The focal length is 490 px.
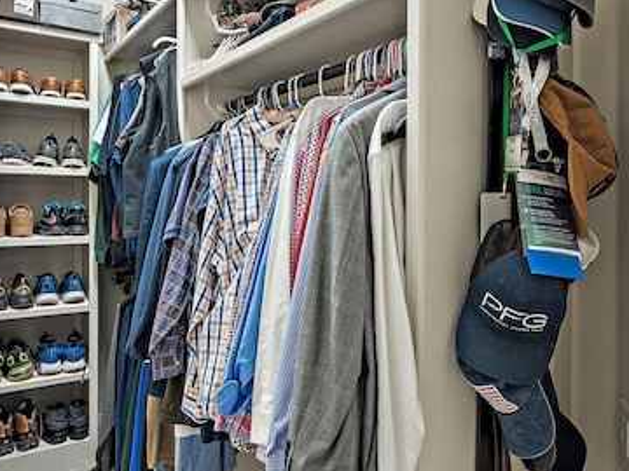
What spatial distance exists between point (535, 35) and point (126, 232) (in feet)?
5.41

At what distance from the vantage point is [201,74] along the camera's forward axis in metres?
1.58

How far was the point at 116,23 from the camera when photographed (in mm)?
2307

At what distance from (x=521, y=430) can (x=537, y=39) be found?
63 cm

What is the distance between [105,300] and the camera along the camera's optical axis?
277 cm

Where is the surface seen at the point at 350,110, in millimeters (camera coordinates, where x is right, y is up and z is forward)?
(70, 251, 956)

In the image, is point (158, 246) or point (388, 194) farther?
point (158, 246)

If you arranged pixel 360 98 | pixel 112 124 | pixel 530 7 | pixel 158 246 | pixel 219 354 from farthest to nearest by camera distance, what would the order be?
1. pixel 112 124
2. pixel 158 246
3. pixel 219 354
4. pixel 360 98
5. pixel 530 7

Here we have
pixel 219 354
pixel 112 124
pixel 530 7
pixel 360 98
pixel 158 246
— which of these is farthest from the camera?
pixel 112 124

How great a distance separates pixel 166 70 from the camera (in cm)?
191

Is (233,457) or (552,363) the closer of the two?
(552,363)

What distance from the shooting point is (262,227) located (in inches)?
44.1

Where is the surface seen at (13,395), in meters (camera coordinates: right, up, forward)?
(-1.52, -0.80, 2.50)

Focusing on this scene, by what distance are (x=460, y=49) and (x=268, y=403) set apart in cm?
78

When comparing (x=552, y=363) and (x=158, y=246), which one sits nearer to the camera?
(x=552, y=363)

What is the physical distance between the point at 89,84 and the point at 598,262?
239cm

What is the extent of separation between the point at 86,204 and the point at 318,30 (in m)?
1.90

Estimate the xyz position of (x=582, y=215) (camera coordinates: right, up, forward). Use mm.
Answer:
(414, 33, 761)

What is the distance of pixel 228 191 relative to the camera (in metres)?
1.30

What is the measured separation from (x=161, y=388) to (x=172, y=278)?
1.12ft

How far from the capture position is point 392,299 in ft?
2.82

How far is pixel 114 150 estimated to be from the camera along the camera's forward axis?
86.2 inches

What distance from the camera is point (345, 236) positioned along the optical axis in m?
0.85
